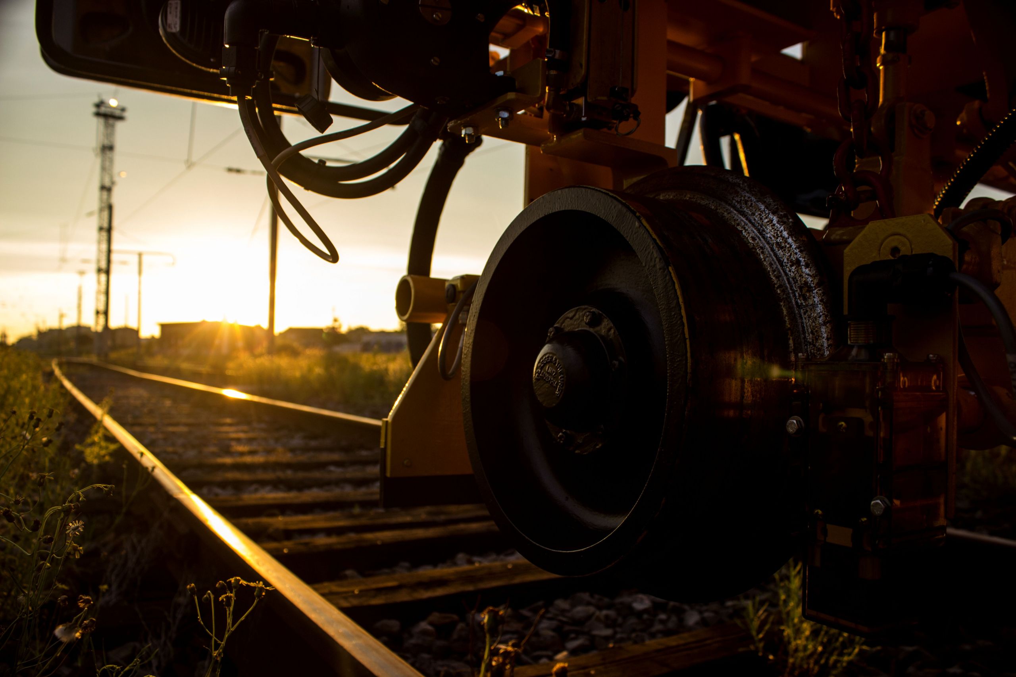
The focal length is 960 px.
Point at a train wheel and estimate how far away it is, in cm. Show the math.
Position in the image: (645, 381)
Edges: (627, 576), (666, 171)
Apparent size = sqrt((666 - 627)^2 + (576 - 171)^2) = 407 px
Real size: about 43.0 cm
Distance = focal length * real size / apparent size = 960 * 43.0 / 407 = 101.4 cm
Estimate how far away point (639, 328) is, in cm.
103.9
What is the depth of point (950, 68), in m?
1.506
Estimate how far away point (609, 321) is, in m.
1.043
